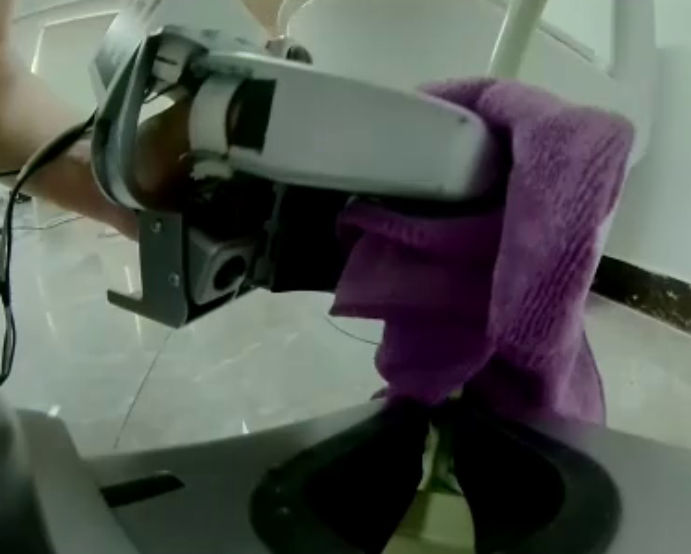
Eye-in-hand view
> Tell me how far it is between pixel x=632, y=252 and pixel x=245, y=330. (in centimetres) Number only.
73.7
> How much more depth does pixel x=245, y=330 have than pixel x=293, y=395? (in centimetres) Number only.
11.3
> Which of pixel x=667, y=106 or pixel x=495, y=123 is the shorter distance from the camera?
pixel x=495, y=123
> Which of pixel x=243, y=384 and pixel x=276, y=354 is the camera farther from?
pixel x=276, y=354
> What is the distance between the camera and pixel x=632, y=252? (in centimetres) Number only.
38.2
